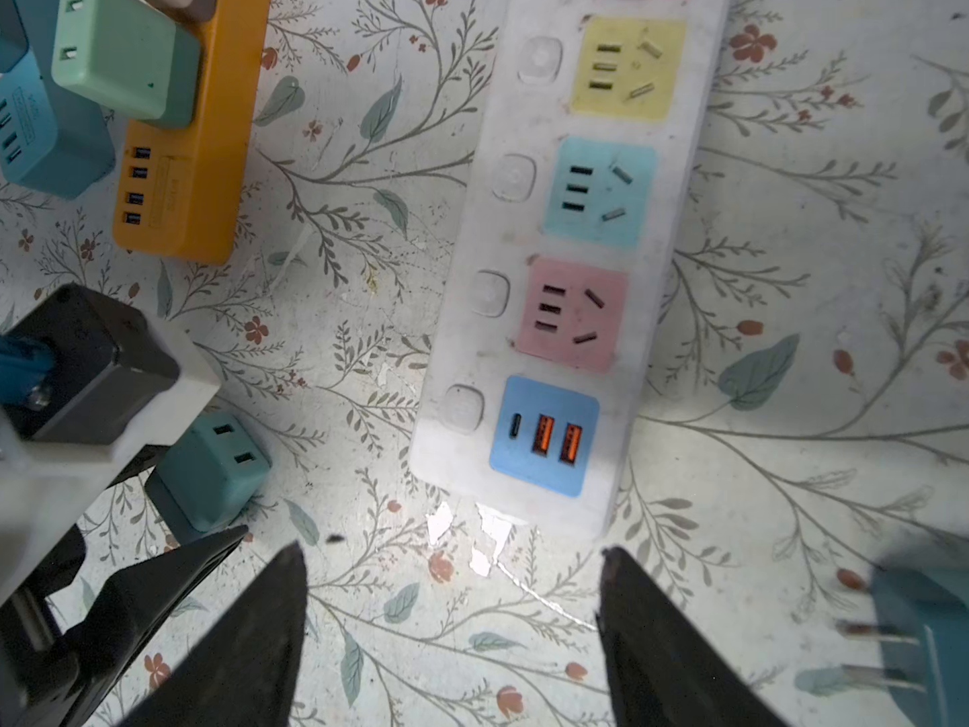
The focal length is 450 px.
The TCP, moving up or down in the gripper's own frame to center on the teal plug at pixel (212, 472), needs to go 7.0 centimeters down.
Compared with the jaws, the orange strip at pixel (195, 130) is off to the left.
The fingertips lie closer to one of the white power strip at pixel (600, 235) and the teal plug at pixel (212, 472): the white power strip.
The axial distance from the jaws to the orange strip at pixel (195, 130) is 17.1 centimeters.
